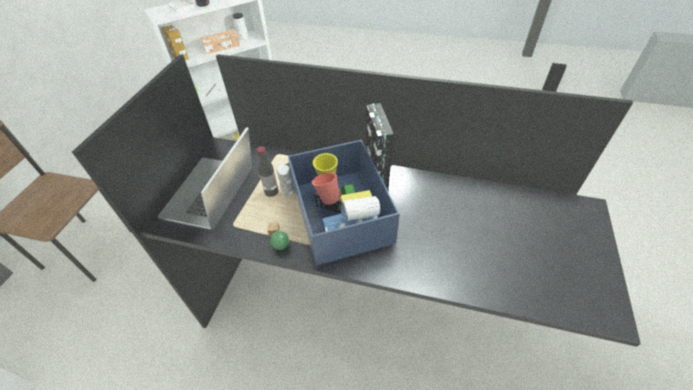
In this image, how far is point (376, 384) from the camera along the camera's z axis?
1.89m

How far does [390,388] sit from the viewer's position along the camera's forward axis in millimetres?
1878

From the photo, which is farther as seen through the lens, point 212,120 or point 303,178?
point 212,120

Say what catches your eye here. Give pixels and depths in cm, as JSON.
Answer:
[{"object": "box", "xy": [379, 141], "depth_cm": 132.7}, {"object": "laptop", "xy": [214, 192], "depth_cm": 137.3}, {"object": "can", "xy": [360, 208], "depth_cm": 127.3}, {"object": "ball", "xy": [279, 240], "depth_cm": 134.6}]

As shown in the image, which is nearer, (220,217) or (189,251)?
(220,217)

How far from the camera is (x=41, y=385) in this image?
1934 millimetres

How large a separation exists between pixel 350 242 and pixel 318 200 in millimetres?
260

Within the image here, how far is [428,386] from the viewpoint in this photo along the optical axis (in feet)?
6.16

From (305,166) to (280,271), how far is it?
1.02 m

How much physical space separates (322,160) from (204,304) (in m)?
1.13

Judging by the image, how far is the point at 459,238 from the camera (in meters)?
1.40

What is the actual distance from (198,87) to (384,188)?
158.0 centimetres

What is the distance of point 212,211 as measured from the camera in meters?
1.40

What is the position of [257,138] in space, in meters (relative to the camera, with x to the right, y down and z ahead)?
(-0.489, -0.314, 2.115)

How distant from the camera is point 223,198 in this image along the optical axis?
4.833ft

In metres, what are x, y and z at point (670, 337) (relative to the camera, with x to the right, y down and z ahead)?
(1.689, 0.745, 1.999)

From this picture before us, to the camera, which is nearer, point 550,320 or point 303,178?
point 550,320

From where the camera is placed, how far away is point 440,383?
6.185 ft
